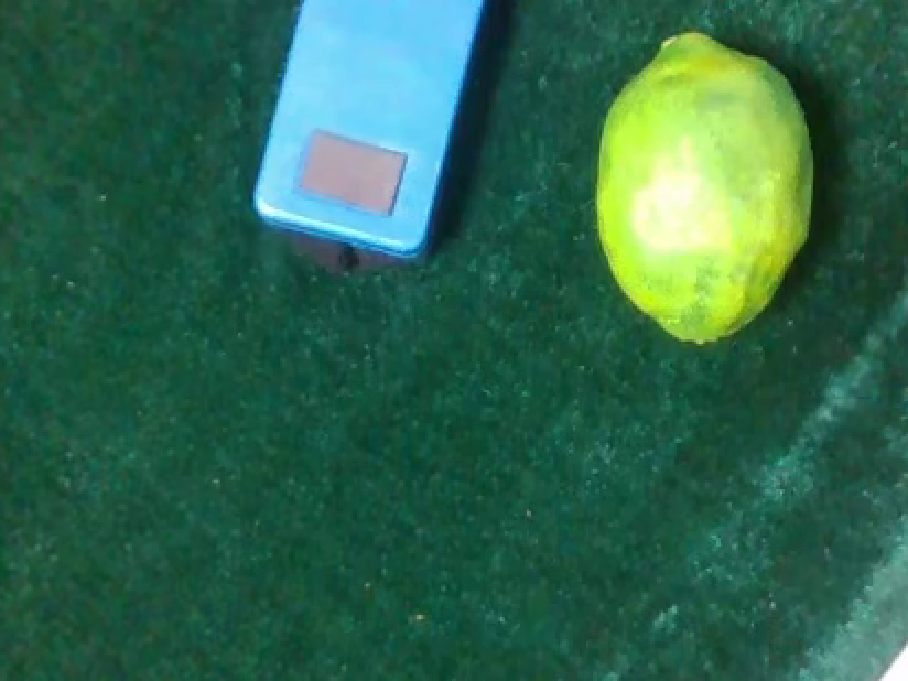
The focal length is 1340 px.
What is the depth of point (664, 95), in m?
0.384
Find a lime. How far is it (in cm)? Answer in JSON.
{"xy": [706, 146], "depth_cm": 37.7}
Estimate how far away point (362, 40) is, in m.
0.413
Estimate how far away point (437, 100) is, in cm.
41.2
